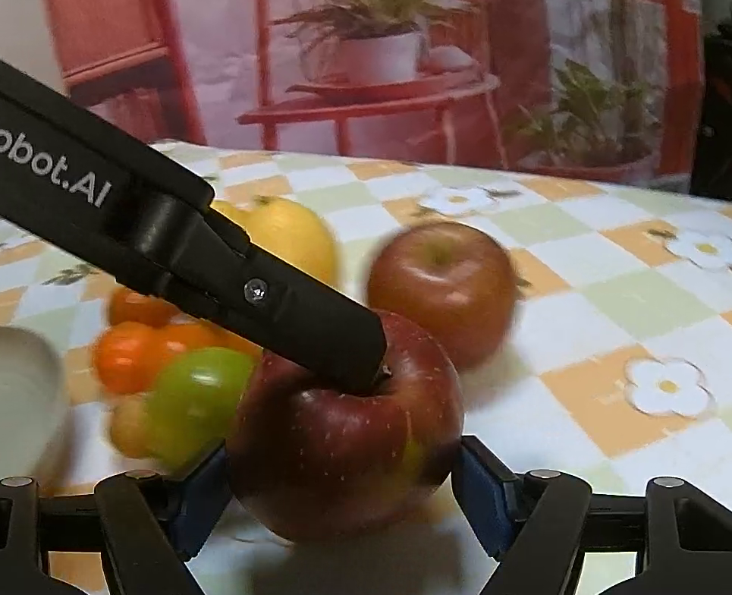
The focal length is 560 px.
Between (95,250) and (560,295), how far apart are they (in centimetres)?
24.5

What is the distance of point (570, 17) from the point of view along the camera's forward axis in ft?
2.947

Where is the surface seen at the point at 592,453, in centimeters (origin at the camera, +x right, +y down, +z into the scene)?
(8.2, 5.6, 18.8)

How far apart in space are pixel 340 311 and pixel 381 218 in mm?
274

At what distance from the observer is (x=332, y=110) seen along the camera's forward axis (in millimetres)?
908

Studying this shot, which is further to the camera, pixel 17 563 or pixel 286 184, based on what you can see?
pixel 286 184

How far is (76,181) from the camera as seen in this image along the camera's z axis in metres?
0.071

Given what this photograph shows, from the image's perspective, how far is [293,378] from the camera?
0.121m

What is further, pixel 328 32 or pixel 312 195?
pixel 328 32

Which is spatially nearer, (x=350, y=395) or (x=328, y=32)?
(x=350, y=395)

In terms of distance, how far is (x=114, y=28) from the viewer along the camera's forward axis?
751mm

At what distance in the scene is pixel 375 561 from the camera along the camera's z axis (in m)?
0.165

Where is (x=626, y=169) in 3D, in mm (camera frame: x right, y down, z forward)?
(542, -268, 1074)

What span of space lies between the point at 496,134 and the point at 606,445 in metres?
0.884

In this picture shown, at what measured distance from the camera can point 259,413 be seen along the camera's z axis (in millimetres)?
120

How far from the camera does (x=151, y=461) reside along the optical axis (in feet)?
0.692

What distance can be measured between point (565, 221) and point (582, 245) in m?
0.034

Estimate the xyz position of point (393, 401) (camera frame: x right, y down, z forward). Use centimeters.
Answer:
(0.6, 2.2, 12.1)

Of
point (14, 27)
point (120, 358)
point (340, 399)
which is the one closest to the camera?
point (340, 399)

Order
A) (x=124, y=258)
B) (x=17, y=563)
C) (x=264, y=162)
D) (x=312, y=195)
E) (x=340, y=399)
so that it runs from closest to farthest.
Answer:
(x=17, y=563) < (x=124, y=258) < (x=340, y=399) < (x=312, y=195) < (x=264, y=162)

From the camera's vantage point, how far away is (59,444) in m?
0.198

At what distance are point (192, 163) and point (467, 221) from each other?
13.18 inches

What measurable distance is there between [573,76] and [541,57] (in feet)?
0.256
